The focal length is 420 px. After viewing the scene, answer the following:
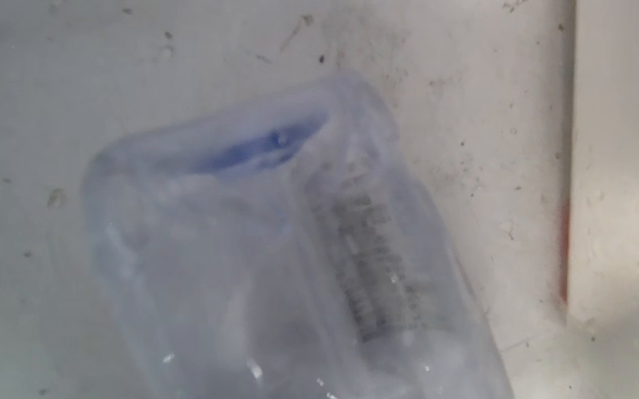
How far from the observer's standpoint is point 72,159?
0.09 metres

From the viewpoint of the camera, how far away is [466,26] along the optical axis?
98 mm

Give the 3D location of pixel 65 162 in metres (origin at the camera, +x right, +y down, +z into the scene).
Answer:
(-0.046, -0.006, 0.090)

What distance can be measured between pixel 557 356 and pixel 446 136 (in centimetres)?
7.4

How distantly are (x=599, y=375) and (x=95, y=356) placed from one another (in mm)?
138

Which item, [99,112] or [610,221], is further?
[610,221]

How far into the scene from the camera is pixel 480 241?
0.10 metres

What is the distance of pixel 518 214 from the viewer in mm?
106

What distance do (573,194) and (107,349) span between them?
0.12 meters

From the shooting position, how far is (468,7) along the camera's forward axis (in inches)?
3.85

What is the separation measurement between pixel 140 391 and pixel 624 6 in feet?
0.50

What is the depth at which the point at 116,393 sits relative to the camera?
96mm

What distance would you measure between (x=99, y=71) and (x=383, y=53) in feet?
0.18

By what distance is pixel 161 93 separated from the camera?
3.58 inches

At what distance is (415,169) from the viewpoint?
0.10 metres

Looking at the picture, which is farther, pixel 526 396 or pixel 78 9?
pixel 526 396

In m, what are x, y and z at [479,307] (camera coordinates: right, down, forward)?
(0.044, 0.028, 0.106)

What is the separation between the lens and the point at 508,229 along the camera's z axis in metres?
0.11

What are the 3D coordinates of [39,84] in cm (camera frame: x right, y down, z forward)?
(-4.8, -1.9, 8.8)

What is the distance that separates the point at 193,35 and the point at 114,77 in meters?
0.02

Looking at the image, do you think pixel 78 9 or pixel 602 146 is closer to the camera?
pixel 78 9
